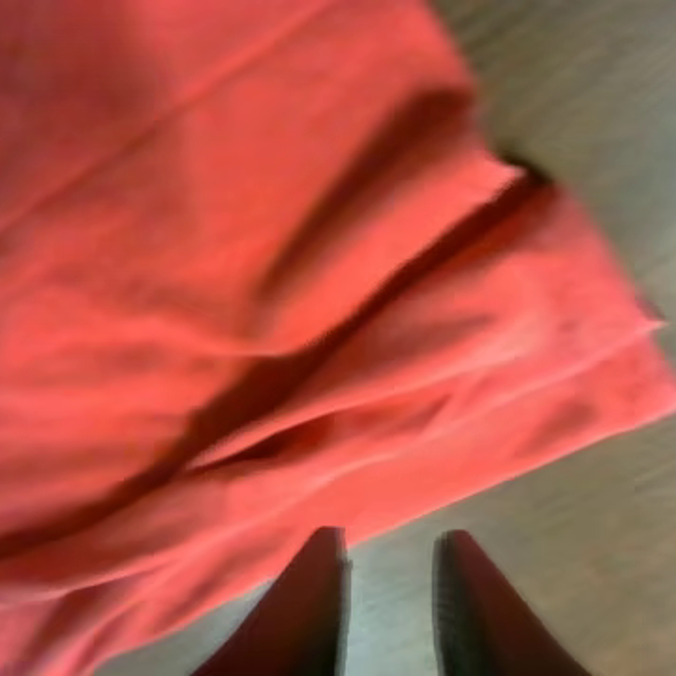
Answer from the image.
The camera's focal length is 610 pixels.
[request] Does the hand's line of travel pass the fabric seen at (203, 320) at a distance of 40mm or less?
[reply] no
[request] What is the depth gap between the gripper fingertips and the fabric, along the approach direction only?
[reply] about 138mm
